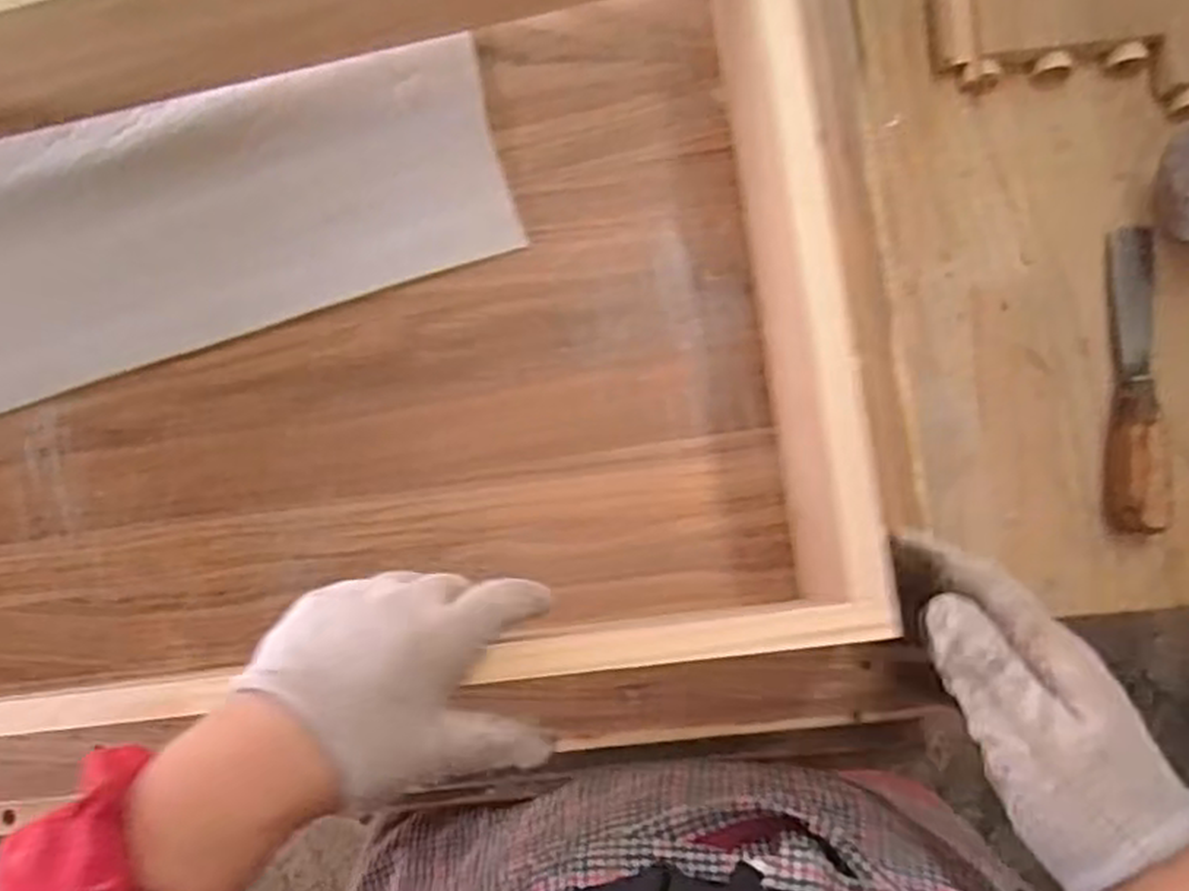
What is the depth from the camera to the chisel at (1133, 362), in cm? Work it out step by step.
Edges: (1137, 225), (1135, 538)
True span parallel to the image plane ≈ 16.9 cm
Span in the image = √((1137 − 1135)² + (538 − 225)²) = 313 px
Focal length ≈ 890 px
Depth = focal length × true span ÷ span in the image = 890 × 16.9 ÷ 313 = 48.1 cm
